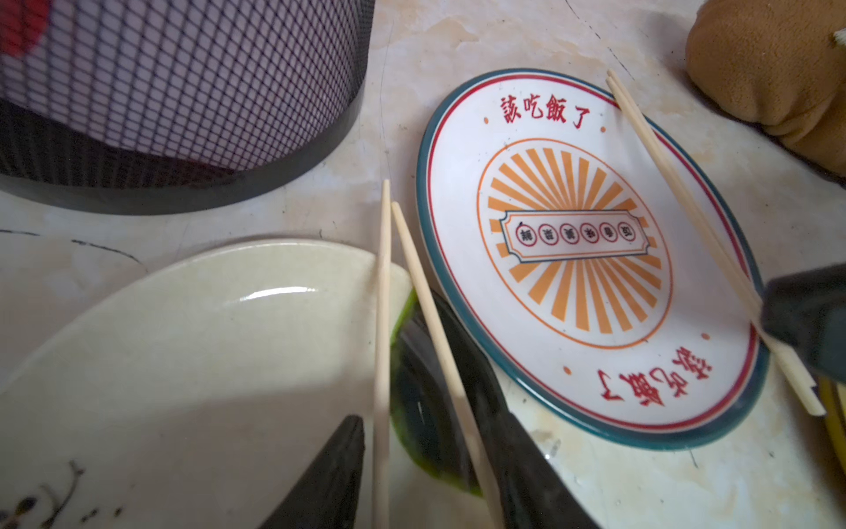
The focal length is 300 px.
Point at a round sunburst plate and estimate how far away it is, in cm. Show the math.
Position in the image: (457, 192)
Edge pixels: (500, 71), (683, 448)
Apparent span = sqrt((683 - 500)^2 + (448 - 71)^2) = 419 px
True span: about 19.5 cm
Depth = focal length * true span / apparent span = 300 * 19.5 / 419 = 14.0 cm
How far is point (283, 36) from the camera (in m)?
0.096
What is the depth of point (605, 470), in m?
0.127
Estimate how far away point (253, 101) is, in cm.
10.5
